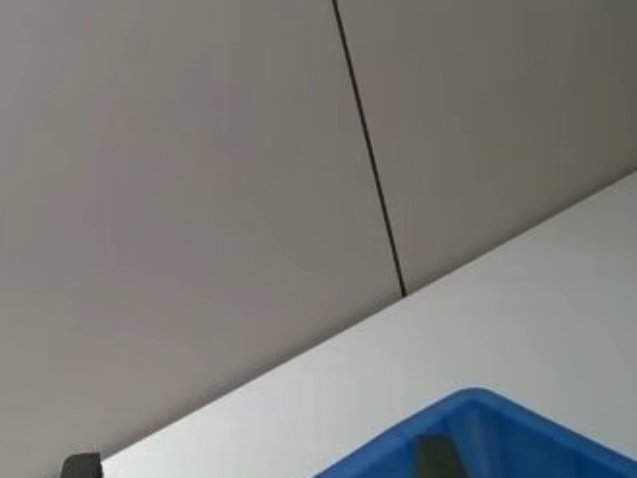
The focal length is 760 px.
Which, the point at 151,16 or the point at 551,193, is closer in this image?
the point at 151,16

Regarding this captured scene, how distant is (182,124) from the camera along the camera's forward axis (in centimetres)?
52.5

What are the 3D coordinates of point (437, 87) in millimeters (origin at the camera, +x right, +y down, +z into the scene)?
(97, -127, 648)

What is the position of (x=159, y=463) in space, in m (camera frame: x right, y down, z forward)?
(-0.109, 0.153, 0.514)

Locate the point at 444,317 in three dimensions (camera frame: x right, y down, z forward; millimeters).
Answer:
(97, 61, 616)

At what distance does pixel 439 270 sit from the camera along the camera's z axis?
2.252 feet

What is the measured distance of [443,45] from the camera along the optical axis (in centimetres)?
64.3

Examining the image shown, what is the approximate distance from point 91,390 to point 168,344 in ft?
0.21

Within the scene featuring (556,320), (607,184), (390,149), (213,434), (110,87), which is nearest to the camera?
(110,87)

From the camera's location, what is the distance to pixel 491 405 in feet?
1.26

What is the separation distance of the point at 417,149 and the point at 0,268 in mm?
350

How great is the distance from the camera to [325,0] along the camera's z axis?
0.57 m

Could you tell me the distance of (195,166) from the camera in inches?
21.13

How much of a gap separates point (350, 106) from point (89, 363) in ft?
0.91

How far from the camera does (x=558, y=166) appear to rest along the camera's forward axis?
74.5 centimetres

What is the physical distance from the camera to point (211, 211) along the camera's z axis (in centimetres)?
55.0

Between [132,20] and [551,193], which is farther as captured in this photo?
[551,193]

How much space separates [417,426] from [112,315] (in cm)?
24.0

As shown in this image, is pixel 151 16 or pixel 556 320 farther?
pixel 556 320

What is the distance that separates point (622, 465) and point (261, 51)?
1.174 ft

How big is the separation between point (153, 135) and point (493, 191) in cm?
33.0

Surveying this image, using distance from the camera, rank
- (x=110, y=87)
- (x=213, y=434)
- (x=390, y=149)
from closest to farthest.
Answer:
(x=110, y=87) < (x=213, y=434) < (x=390, y=149)

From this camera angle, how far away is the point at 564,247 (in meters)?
0.68
